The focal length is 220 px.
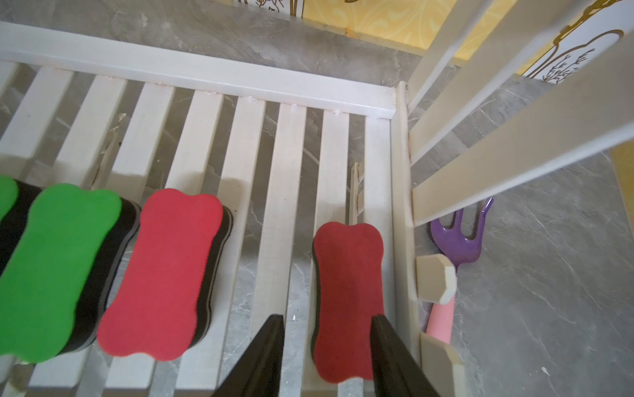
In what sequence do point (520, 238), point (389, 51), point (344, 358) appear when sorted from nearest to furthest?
point (344, 358) < point (520, 238) < point (389, 51)

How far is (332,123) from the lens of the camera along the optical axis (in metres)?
0.16

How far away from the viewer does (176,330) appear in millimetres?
98

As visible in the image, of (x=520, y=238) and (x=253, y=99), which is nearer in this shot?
(x=253, y=99)

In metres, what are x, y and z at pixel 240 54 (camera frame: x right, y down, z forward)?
(-0.125, -0.203, 0.334)

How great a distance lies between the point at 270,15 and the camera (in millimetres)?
370

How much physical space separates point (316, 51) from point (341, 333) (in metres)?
0.38

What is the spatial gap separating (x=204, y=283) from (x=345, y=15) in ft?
1.46

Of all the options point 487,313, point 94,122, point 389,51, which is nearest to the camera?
point 94,122

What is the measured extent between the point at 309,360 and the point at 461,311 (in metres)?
0.24

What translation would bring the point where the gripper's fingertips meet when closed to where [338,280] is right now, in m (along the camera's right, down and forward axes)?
(0.007, -0.012, 0.018)

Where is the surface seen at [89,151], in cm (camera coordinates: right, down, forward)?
(-14.1, -2.7, 13.4)

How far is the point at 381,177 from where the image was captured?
156 millimetres

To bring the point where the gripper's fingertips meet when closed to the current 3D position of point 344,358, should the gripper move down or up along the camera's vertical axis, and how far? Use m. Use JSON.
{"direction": "down", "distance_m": 0.019}

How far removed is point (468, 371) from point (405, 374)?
272 millimetres

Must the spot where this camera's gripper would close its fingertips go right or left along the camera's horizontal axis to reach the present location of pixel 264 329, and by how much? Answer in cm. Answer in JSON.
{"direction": "left", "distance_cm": 2.3}

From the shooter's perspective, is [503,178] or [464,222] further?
[464,222]

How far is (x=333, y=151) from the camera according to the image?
15.7 centimetres

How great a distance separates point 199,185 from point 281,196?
1.98 inches

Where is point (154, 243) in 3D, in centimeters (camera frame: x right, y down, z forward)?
(-8.1, 1.9, 10.6)

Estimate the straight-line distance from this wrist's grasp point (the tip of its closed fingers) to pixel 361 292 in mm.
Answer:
27

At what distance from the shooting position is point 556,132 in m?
0.06

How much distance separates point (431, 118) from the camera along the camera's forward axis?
128mm

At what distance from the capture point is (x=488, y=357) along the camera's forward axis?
0.26 metres

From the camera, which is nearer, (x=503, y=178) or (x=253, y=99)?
(x=503, y=178)

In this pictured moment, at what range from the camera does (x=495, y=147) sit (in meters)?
0.08

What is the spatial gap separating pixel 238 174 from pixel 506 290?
0.35 meters
